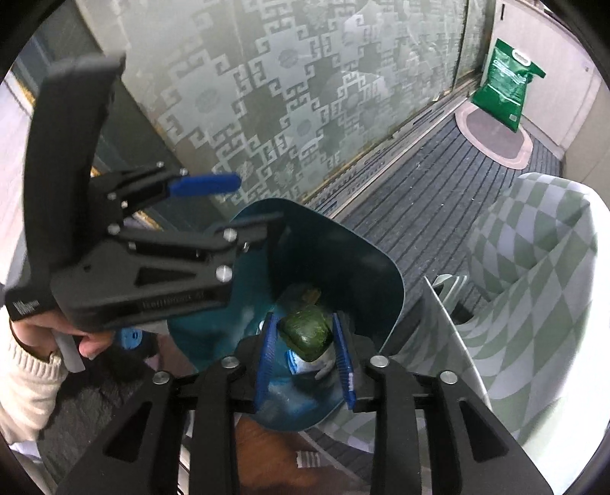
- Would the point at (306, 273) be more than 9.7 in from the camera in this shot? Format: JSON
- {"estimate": true}
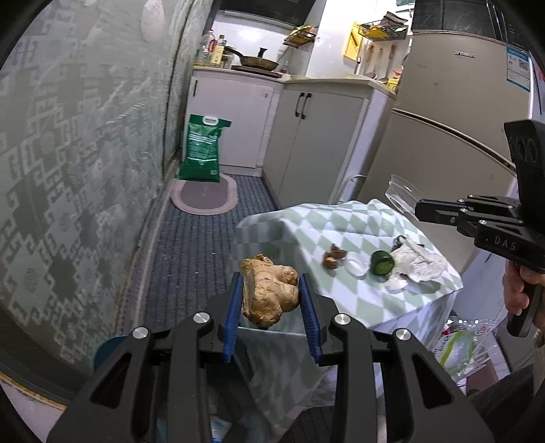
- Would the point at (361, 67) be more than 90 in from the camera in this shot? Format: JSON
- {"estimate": false}
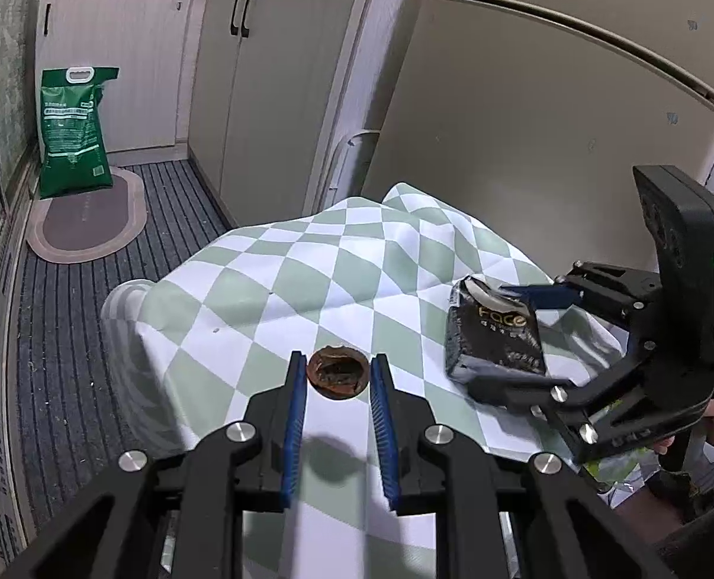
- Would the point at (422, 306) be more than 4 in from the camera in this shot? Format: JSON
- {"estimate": true}
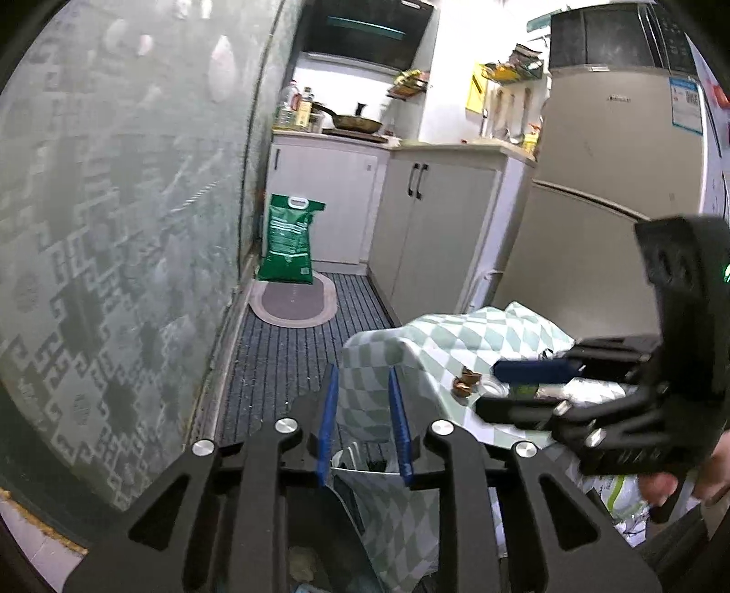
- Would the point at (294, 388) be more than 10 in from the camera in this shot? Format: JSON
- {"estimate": true}
